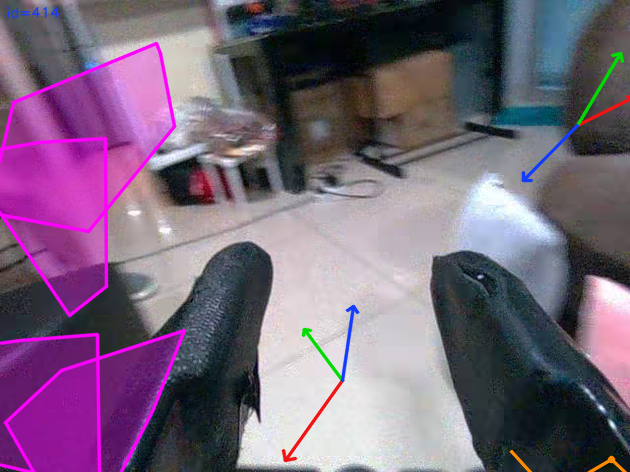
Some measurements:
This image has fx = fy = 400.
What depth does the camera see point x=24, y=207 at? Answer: The camera is 1095 millimeters from point x=24, y=207.
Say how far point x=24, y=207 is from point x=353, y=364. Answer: Around 986 millimeters.
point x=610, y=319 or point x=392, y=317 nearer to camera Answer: That would be point x=610, y=319.
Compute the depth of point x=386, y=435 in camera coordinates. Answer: Looks like 760 millimeters.
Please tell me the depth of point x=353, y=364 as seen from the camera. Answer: Looks like 920 millimeters.
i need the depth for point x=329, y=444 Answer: The camera is 767 millimeters from point x=329, y=444.
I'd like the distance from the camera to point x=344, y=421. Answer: It's about 804 millimeters away.
